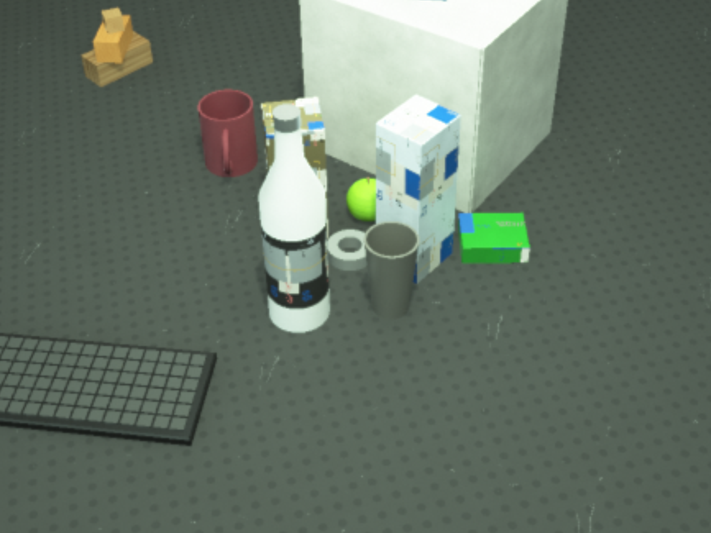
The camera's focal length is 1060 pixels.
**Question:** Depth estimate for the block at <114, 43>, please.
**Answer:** Approximately 1.66 meters.

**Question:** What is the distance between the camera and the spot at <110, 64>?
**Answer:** Approximately 1.70 meters.

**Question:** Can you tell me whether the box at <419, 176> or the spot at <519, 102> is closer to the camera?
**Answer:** The box at <419, 176>.

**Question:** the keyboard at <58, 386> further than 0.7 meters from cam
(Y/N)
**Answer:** Y.

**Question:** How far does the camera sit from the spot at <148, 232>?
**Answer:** Approximately 1.44 meters.

